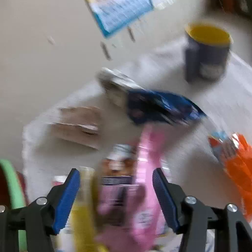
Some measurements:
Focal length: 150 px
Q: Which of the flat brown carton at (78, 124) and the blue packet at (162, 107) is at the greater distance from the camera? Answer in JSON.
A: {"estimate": "flat brown carton"}
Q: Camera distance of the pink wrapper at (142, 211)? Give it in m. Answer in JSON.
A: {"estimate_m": 0.114}
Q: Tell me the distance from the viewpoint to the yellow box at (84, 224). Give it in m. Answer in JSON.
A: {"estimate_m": 0.133}
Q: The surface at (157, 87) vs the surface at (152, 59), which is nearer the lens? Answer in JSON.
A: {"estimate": "surface at (157, 87)"}
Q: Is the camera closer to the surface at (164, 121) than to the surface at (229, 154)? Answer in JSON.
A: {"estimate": false}
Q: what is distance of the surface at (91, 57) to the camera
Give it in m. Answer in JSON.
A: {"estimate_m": 0.528}
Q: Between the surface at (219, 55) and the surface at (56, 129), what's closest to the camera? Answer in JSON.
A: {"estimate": "surface at (219, 55)"}
